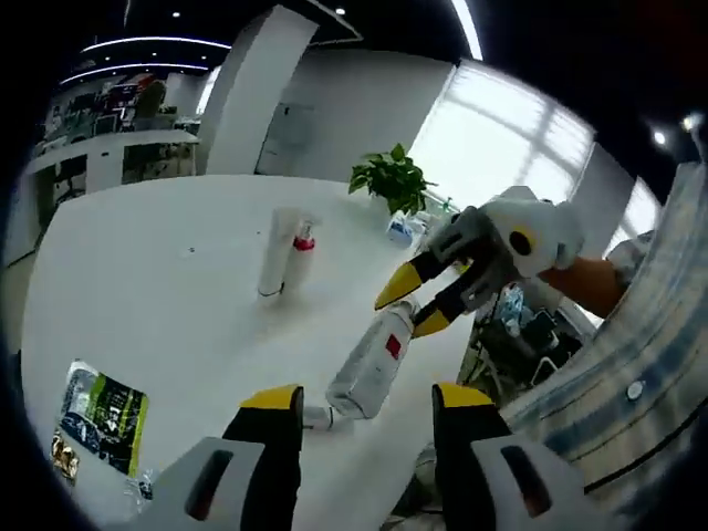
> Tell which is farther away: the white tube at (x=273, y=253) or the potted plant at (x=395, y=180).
the potted plant
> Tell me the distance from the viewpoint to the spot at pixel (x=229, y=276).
40.3 centimetres
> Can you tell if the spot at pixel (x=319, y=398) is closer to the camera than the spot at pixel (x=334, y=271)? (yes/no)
yes
